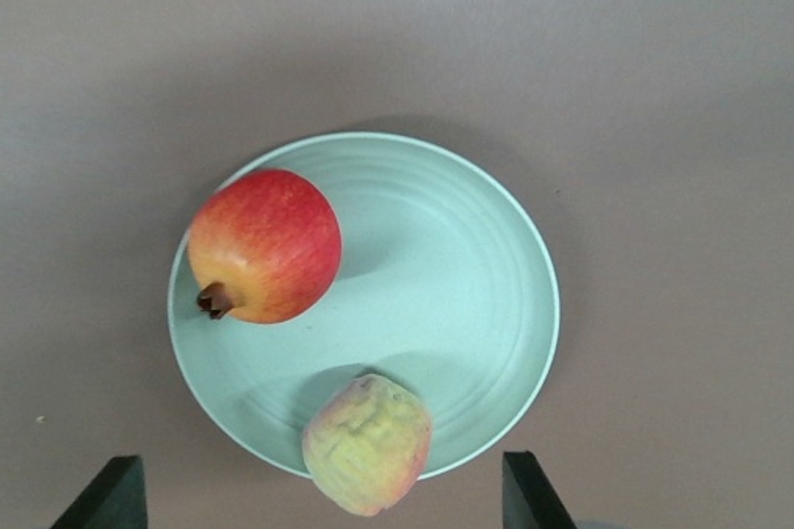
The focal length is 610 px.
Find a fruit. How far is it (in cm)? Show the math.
Position in the image: (263, 252)
Endpoints: (264, 169), (264, 323)
Size in pixels = 323 − 169 = 154 px
Actual size ≈ 7.8 cm
Distance = focal length × actual size / size in pixels = 610 × 7.8 / 154 = 30.9 cm
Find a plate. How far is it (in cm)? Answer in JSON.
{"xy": [442, 299], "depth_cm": 37.0}
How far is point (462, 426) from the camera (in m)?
0.385
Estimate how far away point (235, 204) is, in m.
0.292
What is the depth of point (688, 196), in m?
0.346
